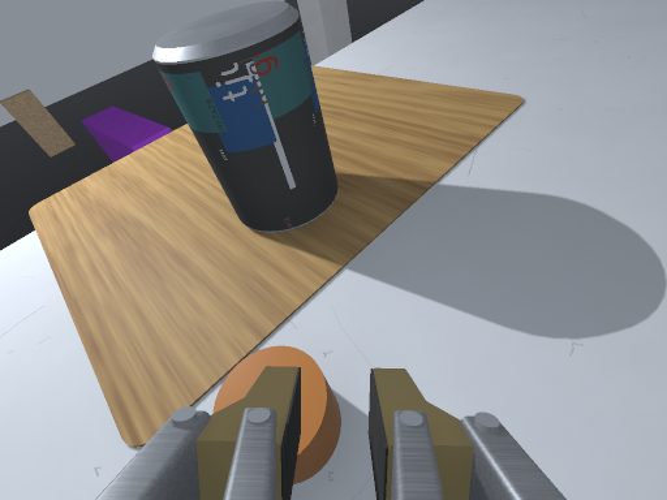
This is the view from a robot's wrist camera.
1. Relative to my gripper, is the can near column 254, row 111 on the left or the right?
Left.
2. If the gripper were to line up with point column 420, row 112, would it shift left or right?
Right.
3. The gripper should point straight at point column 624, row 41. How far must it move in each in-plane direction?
Right 26.6cm, then up 19.5cm.
